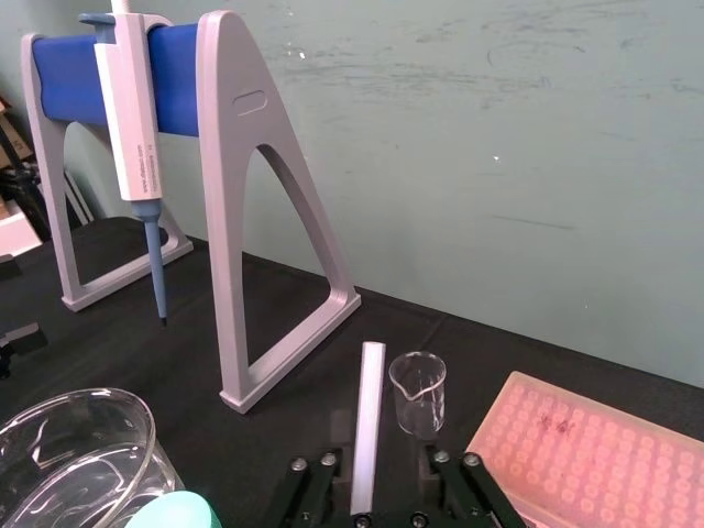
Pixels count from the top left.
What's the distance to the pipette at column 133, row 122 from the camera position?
29.3 cm
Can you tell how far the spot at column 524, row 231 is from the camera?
61.7 cm
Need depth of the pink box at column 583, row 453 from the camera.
23.4 cm
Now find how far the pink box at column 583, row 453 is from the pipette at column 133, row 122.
34.6 cm
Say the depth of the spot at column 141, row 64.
28.4 cm
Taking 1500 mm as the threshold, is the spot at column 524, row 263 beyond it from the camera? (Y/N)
N
